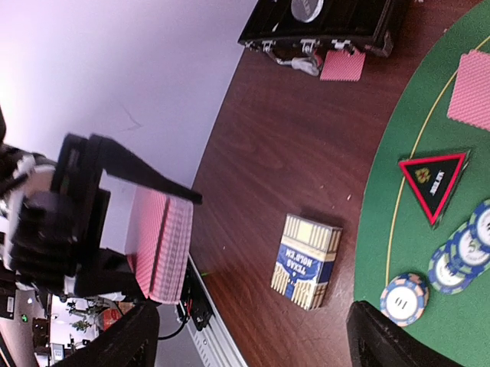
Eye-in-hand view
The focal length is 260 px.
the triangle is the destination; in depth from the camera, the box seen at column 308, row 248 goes closer
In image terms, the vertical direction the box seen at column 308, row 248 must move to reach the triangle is up.
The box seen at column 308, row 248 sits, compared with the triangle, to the left in the photo.
